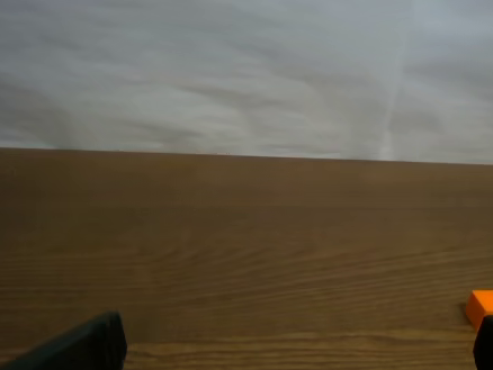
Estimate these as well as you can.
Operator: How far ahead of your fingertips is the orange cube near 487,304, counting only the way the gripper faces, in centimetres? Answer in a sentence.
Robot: Moving straight along its axis, the tool tip reaches the level of the orange cube near 487,304 after 18.8cm.
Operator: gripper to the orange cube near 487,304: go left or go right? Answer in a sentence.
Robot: To line up with the orange cube near 487,304, the gripper must shift right.
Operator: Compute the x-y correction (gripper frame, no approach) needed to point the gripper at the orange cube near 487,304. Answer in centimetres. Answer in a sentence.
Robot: To center the orange cube near 487,304 on the tool axis, the gripper moves 16.8cm to the right and 15.4cm down.
